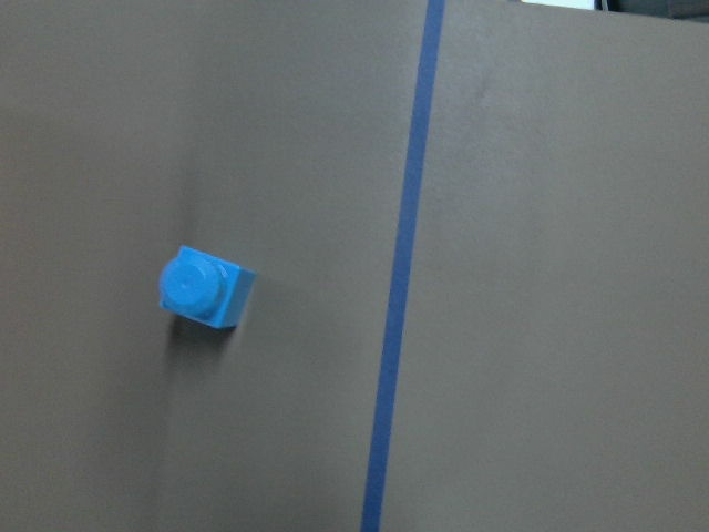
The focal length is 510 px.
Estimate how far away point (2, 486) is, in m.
0.273
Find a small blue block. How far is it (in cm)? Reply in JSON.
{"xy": [205, 288], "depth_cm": 22.9}
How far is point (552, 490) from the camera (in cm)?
27.3
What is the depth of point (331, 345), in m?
0.281
